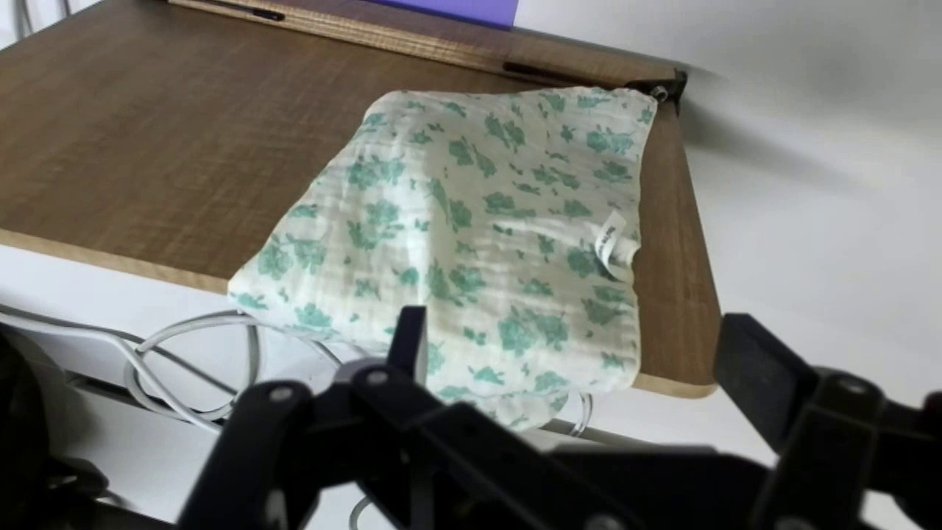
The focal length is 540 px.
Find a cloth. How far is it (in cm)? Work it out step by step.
Location: (452, 216)
Edges: (269, 239), (629, 263)
Apparent span = √((629 - 269)² + (263 - 239)²) = 361 px
Physical span ≈ 15.4 cm
Distance = focal length · physical span / apparent span = 540 · 15.4 / 361 = 23.0 cm
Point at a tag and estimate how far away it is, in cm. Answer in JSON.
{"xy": [609, 238], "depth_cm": 23.6}
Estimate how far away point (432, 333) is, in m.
0.200
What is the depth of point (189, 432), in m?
0.574
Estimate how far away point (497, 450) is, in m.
0.087
